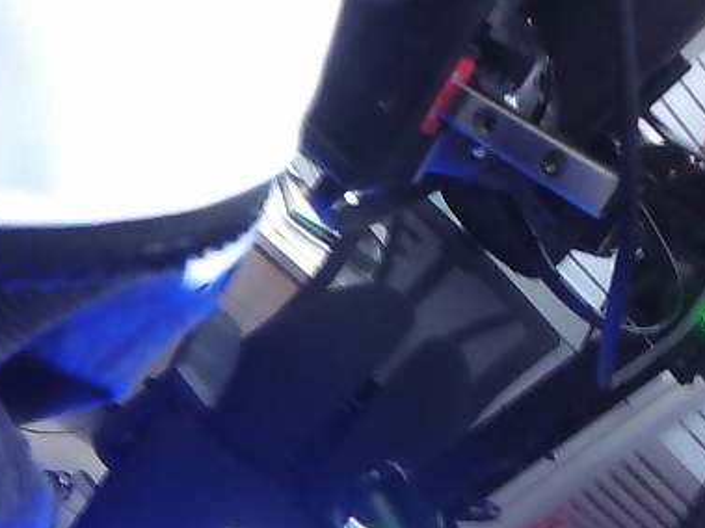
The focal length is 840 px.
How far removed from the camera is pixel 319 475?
3.990 feet

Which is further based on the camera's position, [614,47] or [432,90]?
[614,47]

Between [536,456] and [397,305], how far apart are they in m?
0.866

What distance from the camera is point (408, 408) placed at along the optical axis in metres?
1.389

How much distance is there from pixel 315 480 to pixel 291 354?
19.5 centimetres

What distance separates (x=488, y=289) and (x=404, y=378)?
280mm

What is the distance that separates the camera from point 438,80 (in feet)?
0.693

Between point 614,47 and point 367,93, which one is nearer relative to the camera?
point 367,93

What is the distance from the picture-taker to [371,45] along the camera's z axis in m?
0.211

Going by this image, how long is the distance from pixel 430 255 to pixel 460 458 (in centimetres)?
92.7

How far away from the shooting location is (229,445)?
1.127m

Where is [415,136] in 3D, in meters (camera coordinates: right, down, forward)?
(0.016, -0.033, 0.217)

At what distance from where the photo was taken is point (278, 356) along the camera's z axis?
127.8cm

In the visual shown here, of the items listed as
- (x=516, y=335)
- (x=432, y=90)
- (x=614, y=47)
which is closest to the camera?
(x=432, y=90)

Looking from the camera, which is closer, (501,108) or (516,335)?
(501,108)

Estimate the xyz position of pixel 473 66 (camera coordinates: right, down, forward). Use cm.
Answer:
(3.1, -5.1, 21.8)

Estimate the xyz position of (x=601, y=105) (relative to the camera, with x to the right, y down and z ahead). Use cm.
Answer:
(8.4, -5.4, 29.0)

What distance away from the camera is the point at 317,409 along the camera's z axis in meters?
1.280

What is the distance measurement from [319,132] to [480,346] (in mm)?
1346

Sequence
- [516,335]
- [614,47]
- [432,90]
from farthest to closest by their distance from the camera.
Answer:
[516,335], [614,47], [432,90]

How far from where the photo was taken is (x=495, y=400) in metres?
1.518

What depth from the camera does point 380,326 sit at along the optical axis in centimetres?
141.1
